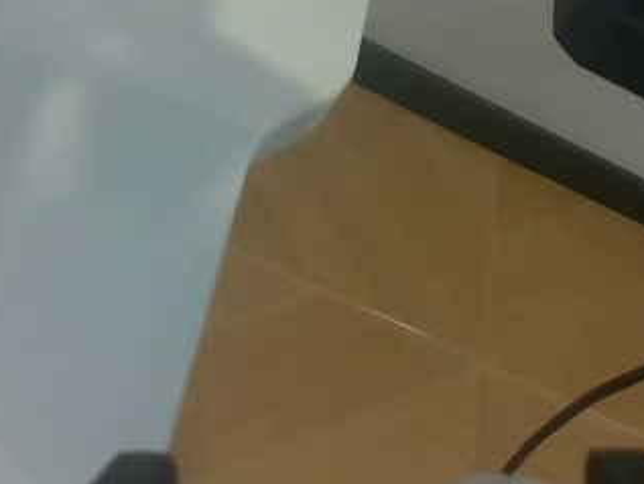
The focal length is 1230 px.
<question>I'm trying to figure out if the floor near x=407, y=299 or the spot at x=185, y=84 is closer to the camera. Which?
Options: the floor near x=407, y=299 | the spot at x=185, y=84</question>
<answer>the spot at x=185, y=84</answer>
<question>i need the depth for the spot at x=179, y=281
Options: 30.9 centimetres | 14.2 centimetres</question>
<answer>30.9 centimetres</answer>
<question>Could you estimate how far the spot at x=206, y=68 is from the camera?
Options: 35.7 centimetres | 17.2 centimetres</question>
<answer>35.7 centimetres</answer>
<question>how far away is the spot at x=41, y=245 from the camera in this shot
Options: 108.0 centimetres | 70.2 centimetres | 45.6 centimetres | 29.6 centimetres</question>
<answer>29.6 centimetres</answer>
<question>Estimate how far the spot at x=179, y=281 lies from the floor near x=407, y=299 in the physical scene.
Options: 122.0 centimetres | 78.8 centimetres</question>
<answer>122.0 centimetres</answer>
<question>depth from camera for the spot at x=464, y=238
Options: 78.4 centimetres | 163.4 centimetres</question>
<answer>163.4 centimetres</answer>
<question>How far off is the spot at x=185, y=84 from the spot at x=206, y=68 (cm)?</question>
<answer>1.1 centimetres.</answer>
<question>I'd like to know the distance between the spot at x=464, y=238 and the spot at x=547, y=257.
Options: 21.0 centimetres | 8.9 centimetres | 32.1 centimetres | 13.7 centimetres</question>
<answer>13.7 centimetres</answer>
